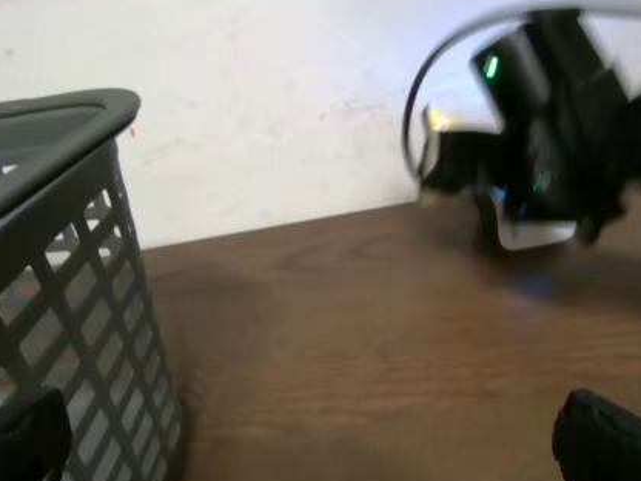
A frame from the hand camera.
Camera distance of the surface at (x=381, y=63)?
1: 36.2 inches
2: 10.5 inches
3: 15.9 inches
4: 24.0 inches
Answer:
4
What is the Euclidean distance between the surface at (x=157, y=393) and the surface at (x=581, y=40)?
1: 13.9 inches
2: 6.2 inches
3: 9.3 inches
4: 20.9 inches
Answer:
1
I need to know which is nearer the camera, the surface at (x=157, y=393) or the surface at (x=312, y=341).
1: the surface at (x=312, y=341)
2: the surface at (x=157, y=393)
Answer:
2
